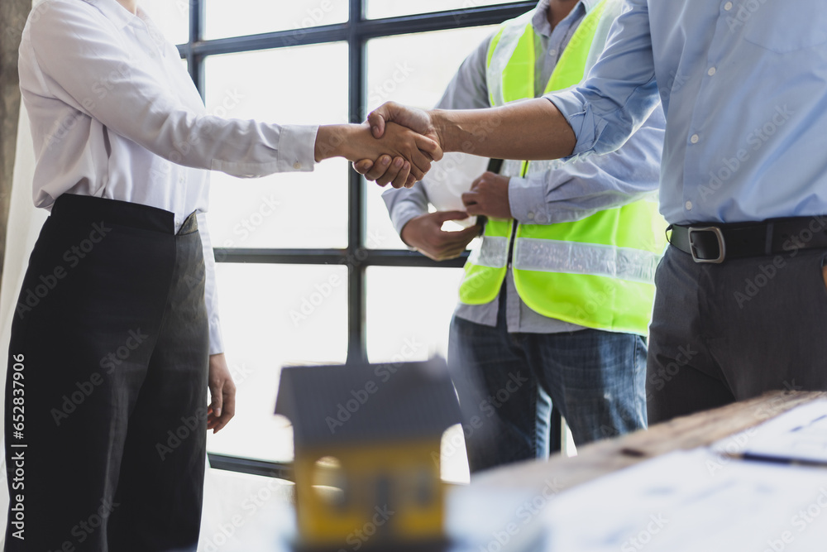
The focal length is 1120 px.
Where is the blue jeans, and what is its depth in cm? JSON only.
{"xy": [541, 381], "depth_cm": 245.0}
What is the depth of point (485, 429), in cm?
251.1
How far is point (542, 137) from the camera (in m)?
2.255
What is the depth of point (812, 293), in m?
1.852
